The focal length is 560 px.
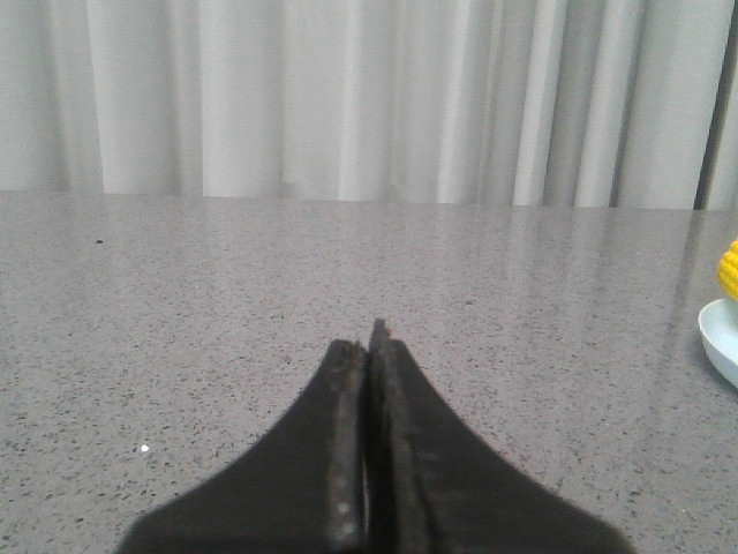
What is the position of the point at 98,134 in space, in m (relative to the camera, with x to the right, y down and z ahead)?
(-0.339, -0.146, 0.711)

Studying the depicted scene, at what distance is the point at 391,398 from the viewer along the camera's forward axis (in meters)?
0.09

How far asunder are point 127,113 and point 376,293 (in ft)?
1.49

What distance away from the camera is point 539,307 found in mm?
429

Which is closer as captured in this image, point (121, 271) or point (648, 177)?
point (121, 271)

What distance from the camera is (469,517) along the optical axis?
6.1cm

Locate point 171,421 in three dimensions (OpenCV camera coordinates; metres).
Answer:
(-0.097, 0.083, 0.278)

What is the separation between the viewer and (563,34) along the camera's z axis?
27.60 inches

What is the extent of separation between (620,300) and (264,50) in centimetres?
50.2

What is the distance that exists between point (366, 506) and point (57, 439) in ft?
0.74

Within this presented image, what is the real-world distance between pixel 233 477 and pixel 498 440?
0.23m

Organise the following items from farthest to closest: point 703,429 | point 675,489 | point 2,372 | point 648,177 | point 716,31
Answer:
point 648,177
point 716,31
point 2,372
point 703,429
point 675,489

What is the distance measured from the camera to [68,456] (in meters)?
0.25

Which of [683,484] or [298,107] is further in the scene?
[298,107]

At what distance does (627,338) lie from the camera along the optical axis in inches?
15.03

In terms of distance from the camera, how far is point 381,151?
741mm

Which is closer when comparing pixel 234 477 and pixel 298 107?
pixel 234 477

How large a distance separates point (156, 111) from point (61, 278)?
13.11 inches

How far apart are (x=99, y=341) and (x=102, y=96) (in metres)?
0.45

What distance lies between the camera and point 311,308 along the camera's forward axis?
412mm

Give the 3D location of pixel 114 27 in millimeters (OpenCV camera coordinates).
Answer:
(-301, -264, 672)

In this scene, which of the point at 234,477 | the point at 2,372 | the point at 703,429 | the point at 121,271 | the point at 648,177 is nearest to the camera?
the point at 234,477

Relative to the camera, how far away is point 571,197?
30.66 inches
